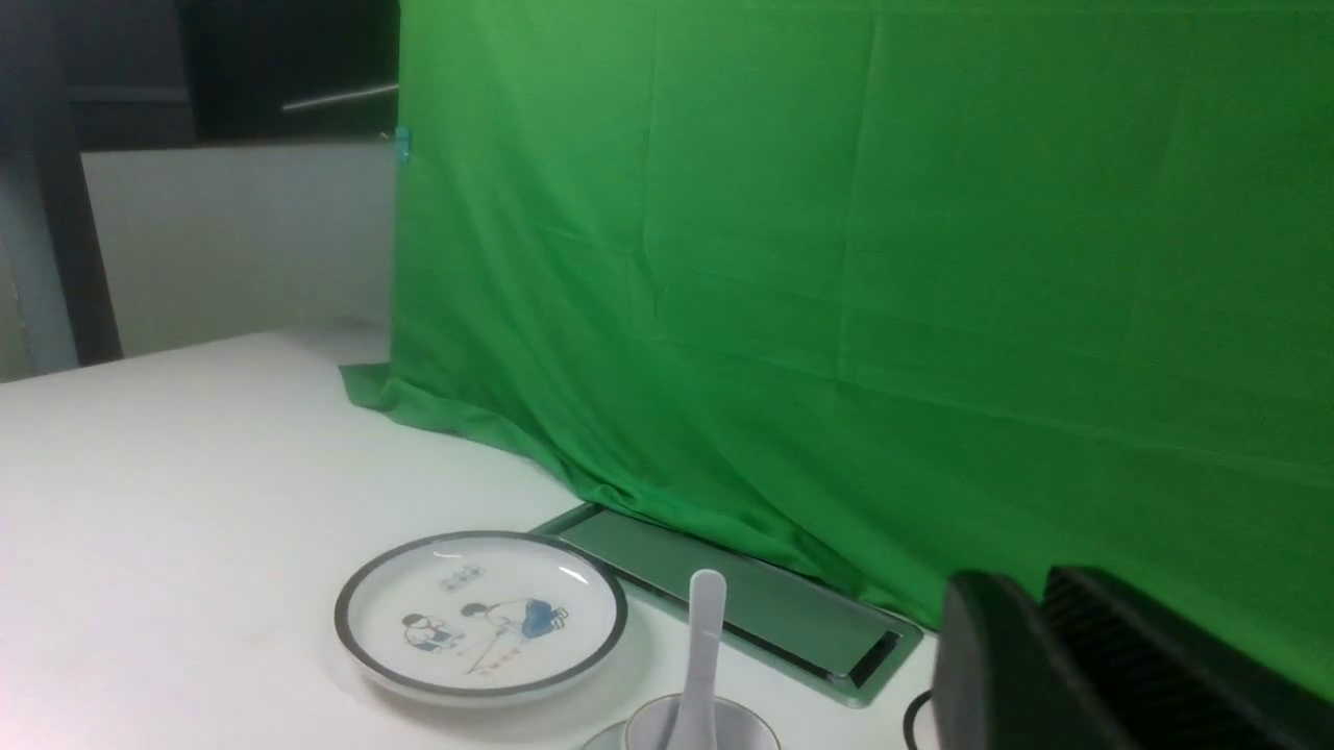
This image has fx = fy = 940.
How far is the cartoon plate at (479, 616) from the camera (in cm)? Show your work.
True size: about 18.5 cm
Edges: (335, 619), (624, 619)
Size in the image = 624 - 335 = 289 px
Depth = focal length * true size / size in the image = 940 * 18.5 / 289 = 60.2 cm
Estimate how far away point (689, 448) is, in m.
0.804
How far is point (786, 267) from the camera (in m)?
0.719
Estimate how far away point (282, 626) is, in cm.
62.6
